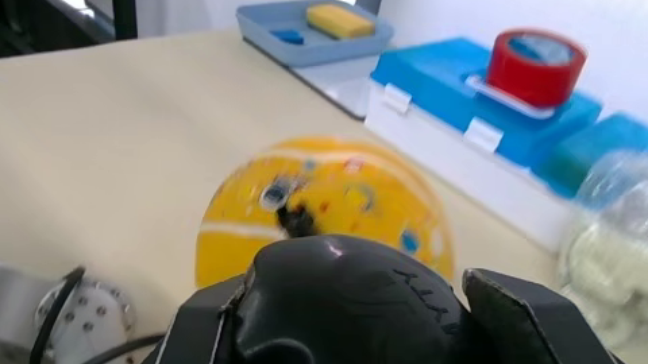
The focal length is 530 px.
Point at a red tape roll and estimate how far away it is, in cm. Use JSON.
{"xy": [536, 65], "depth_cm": 53.5}
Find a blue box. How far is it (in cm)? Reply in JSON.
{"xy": [432, 72], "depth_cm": 57.8}
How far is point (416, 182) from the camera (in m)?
0.31
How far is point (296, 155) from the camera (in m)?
0.30
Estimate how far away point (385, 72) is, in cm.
60.1
